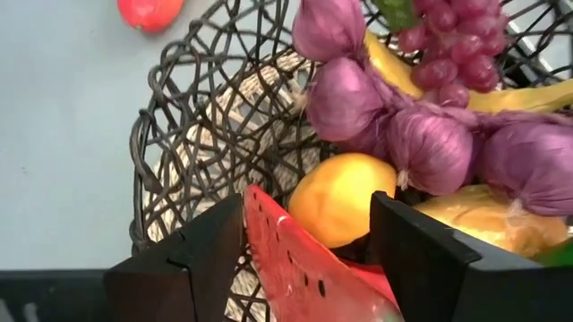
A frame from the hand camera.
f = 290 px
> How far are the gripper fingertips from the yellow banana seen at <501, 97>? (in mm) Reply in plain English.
Right now, the yellow banana seen at <501, 97> is 156 mm from the gripper tips.
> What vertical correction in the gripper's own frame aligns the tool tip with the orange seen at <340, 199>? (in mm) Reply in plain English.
The gripper's vertical error to the orange seen at <340, 199>, expressed in its own frame, is 26 mm down.
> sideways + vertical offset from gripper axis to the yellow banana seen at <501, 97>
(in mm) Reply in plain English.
The sideways and vertical offset from the gripper's axis to the yellow banana seen at <501, 97> is 126 mm to the right and 28 mm up.
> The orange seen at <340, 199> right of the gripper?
yes
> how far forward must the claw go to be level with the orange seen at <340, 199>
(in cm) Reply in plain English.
The along-axis distance from the fingertips to the orange seen at <340, 199> works out to 5.5 cm.
